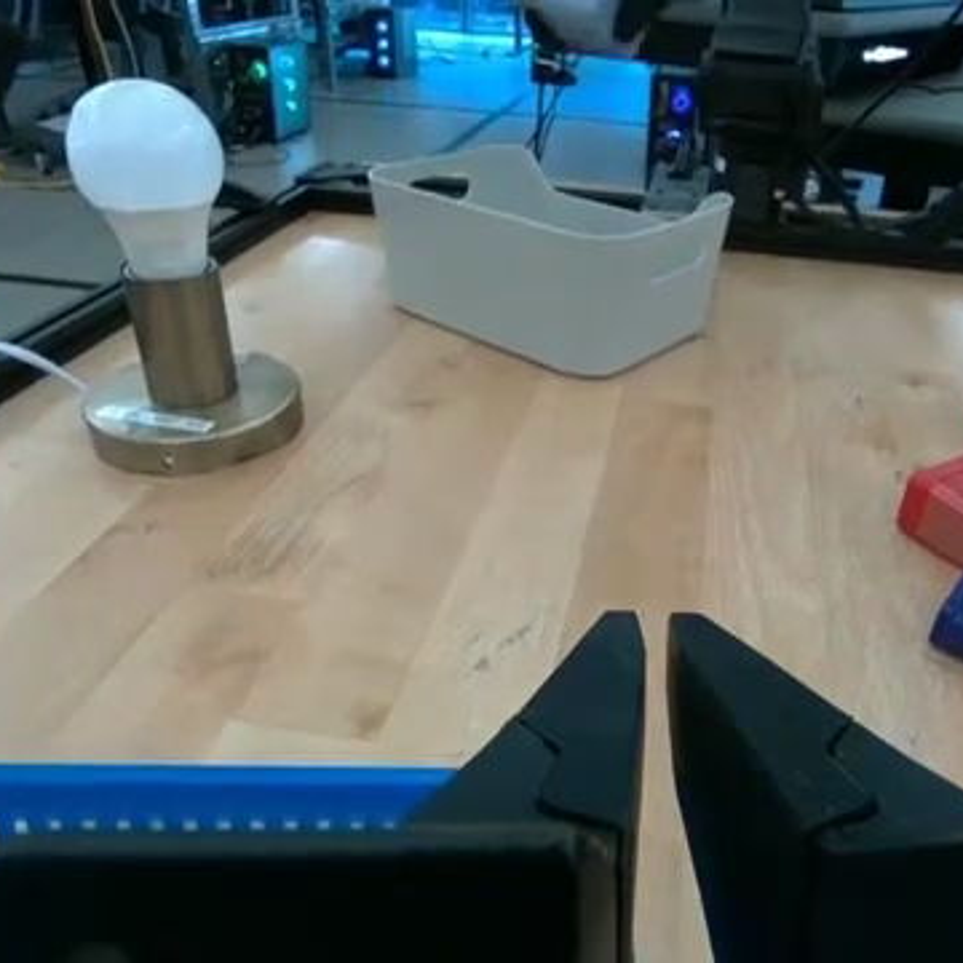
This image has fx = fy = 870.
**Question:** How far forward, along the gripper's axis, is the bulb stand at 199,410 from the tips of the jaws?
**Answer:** 29.2 centimeters.

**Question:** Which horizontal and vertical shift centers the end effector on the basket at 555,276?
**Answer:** Left: 2.0 centimeters, then up: 0.4 centimeters.

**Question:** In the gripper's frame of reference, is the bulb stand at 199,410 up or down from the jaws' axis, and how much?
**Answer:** Down: 4.6 centimeters.

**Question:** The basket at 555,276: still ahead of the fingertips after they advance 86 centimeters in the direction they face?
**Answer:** No.

